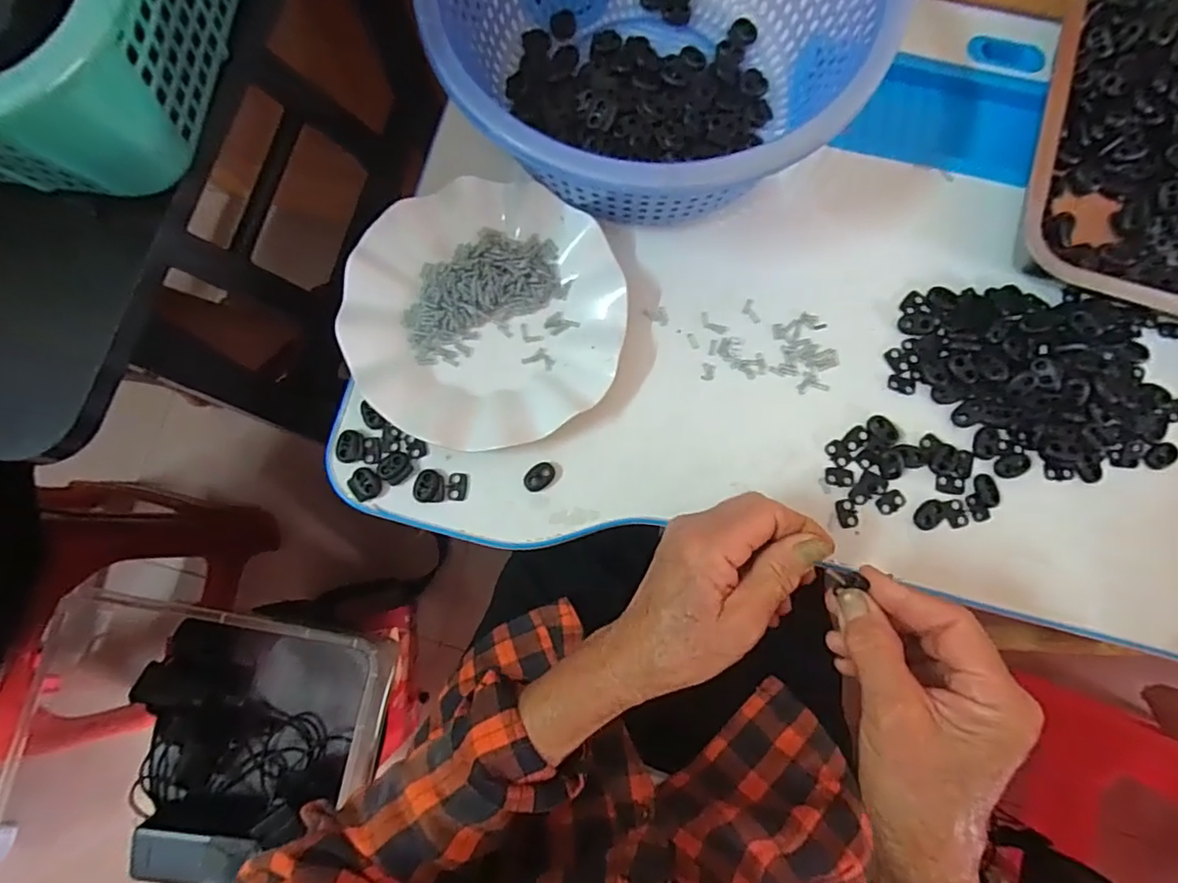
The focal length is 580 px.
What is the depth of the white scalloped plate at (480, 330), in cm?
38.5
